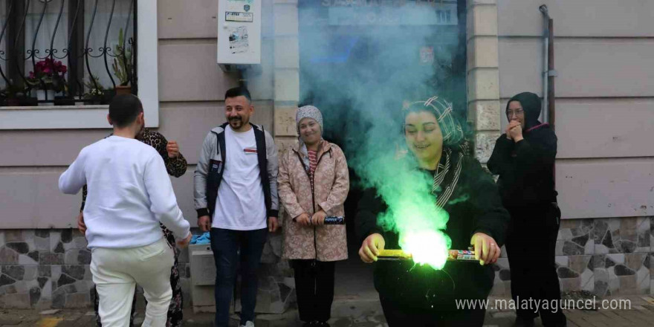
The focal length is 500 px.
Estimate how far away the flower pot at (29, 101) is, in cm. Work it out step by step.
Opposite edges: (19, 101), (38, 101)
Real span ≈ 19.1 cm
Span in the image = 38 − 19 = 19 px
Distance from the camera = focal length × real span ÷ span in the image = 500 × 19.1 ÷ 19 = 502.6 cm
